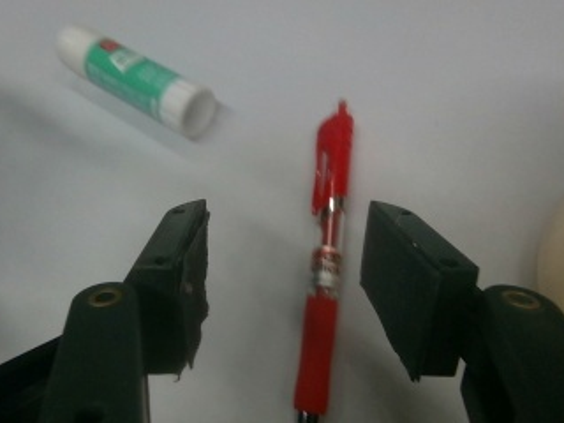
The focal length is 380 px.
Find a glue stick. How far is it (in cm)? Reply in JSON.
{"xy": [138, 80], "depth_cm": 18.5}
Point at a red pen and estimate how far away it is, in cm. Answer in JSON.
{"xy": [325, 291], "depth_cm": 14.3}
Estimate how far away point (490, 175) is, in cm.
16.2
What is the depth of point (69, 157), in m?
0.200
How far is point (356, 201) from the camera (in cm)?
16.6
